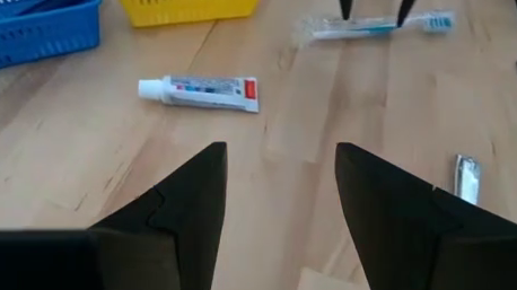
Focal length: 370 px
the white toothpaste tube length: 0.10 m
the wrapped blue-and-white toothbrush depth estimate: 0.38 m
